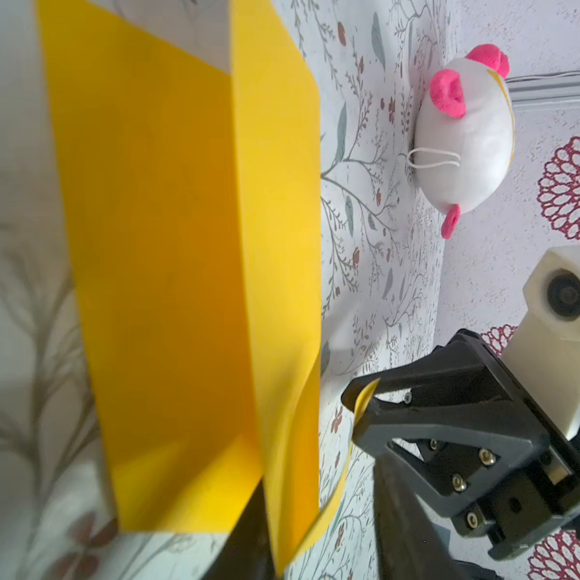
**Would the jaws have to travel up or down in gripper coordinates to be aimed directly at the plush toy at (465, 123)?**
The gripper should go up.

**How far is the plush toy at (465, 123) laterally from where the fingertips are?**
That's 10.5 cm right.

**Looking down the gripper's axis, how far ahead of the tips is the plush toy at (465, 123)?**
21.9 cm in the pointing direction.

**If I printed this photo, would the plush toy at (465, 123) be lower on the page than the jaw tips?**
No.

